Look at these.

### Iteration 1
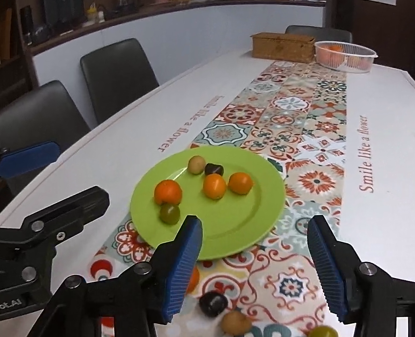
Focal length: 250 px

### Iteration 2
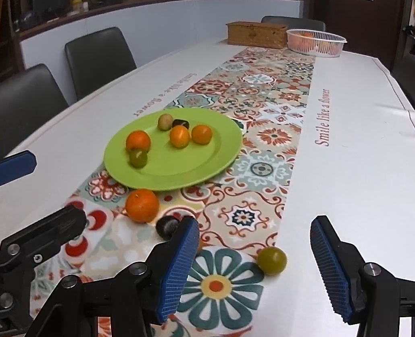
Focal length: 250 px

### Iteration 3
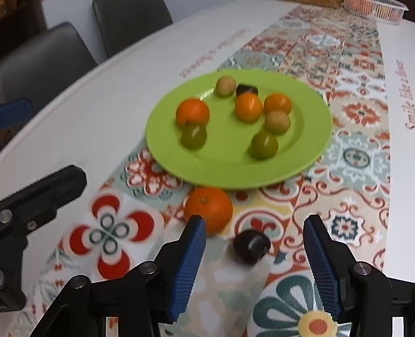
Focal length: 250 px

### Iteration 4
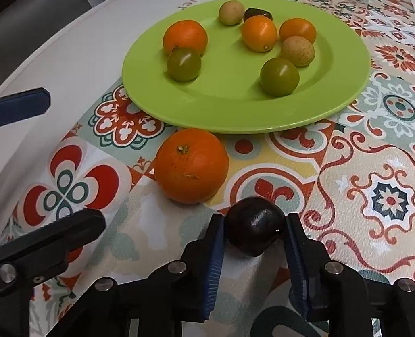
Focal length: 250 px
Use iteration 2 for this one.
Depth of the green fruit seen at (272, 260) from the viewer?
21.0 cm
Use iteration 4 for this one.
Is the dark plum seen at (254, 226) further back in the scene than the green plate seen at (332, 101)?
No
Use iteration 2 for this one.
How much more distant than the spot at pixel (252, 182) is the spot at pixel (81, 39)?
64.9 cm
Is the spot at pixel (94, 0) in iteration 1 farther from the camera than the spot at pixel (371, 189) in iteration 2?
Yes
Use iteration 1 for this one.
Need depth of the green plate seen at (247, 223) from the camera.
30.3 cm
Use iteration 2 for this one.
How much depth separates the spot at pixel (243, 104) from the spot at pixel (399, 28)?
92.6 cm
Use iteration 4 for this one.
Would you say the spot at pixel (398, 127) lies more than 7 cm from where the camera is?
Yes
